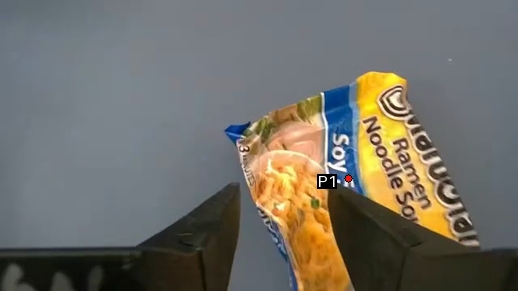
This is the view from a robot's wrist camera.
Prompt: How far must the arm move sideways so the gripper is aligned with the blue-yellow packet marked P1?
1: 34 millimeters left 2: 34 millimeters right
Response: 2

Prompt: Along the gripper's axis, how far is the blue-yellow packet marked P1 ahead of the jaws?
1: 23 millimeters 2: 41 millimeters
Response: 1

